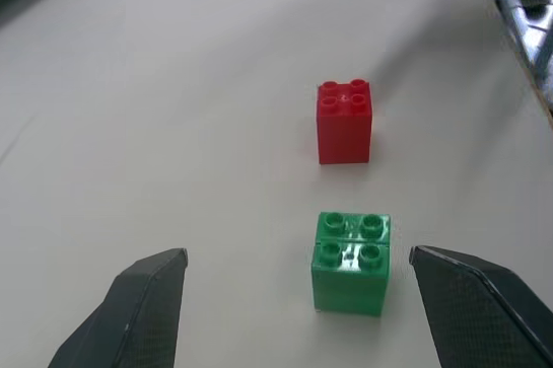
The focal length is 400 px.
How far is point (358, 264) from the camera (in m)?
0.167
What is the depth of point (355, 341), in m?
0.176
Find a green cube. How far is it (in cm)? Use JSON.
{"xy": [351, 261], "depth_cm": 16.9}
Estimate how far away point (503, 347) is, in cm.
6.6
